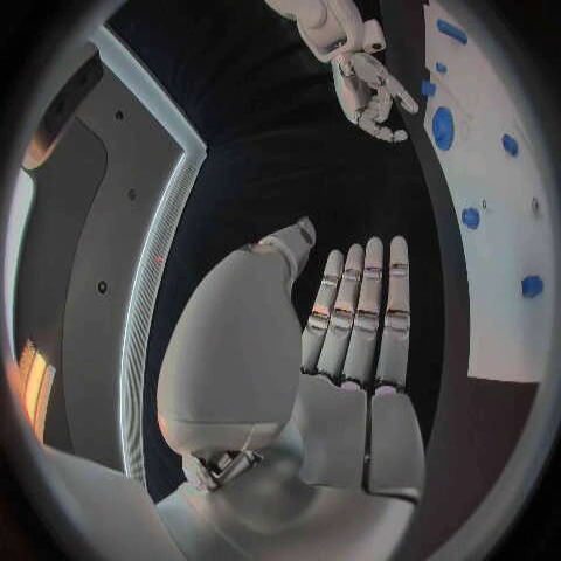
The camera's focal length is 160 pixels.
Query: Estimate, in the real 3D scene, the distance from the spot at (143, 235) to the spot at (152, 281). Report lengths in cm. Format: JSON
Result: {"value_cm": 32.7}
Query: the depth at the spot at (143, 235) in cm? Format: JSON
Result: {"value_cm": 101.4}
Query: How far away does the spot at (152, 281) sit from the point where this was shot in cm? Format: JSON
Result: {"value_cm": 105.6}
Query: What's nearer the camera in this picture, the spot at (185, 170) or the spot at (139, 291)? Format: JSON
Result: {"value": "spot at (139, 291)"}
Query: Give the depth of the spot at (175, 180) relative to the camera. Report lengths in cm. Format: JSON
Result: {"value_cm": 115.0}
